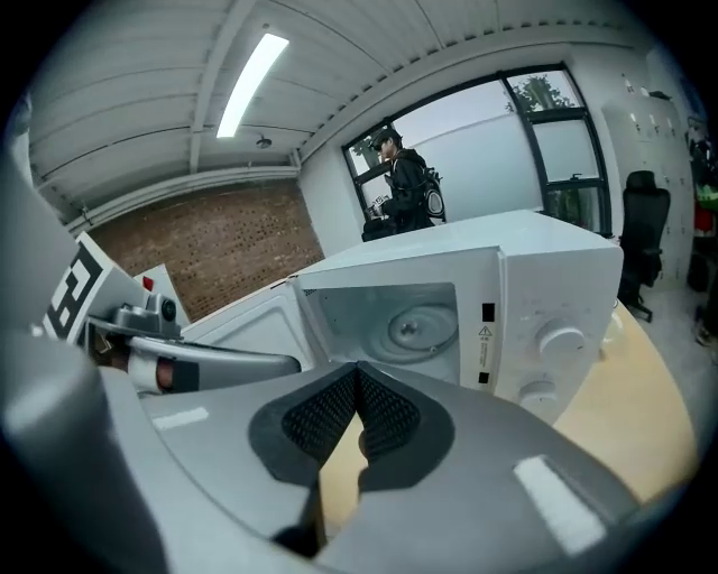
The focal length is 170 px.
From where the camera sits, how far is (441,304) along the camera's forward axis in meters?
0.419

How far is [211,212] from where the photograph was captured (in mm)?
2095

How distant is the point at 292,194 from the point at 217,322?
3710 millimetres

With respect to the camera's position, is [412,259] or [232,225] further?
[232,225]

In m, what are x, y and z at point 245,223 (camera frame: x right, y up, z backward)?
(-1.965, 0.991, -2.525)

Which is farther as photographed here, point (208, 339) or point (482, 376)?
point (208, 339)

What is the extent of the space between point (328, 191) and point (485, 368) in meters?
3.460

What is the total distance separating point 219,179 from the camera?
191.9 centimetres

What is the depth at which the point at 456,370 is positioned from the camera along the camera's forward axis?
0.222 meters

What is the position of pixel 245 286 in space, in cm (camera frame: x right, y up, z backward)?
(-188.2, -9.2, -249.5)

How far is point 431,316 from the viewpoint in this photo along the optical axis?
39.7 centimetres

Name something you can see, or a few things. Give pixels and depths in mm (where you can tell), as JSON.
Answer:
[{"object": "plate", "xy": [422, 326], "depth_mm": 377}, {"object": "person", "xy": [405, 185]}]

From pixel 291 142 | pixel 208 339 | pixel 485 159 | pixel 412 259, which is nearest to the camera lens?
pixel 412 259

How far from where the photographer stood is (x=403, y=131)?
2.119 m

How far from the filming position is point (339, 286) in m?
0.255

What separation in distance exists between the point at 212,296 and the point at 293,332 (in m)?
2.760

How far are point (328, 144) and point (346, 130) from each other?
43.2 cm

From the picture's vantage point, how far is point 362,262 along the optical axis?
21.6cm
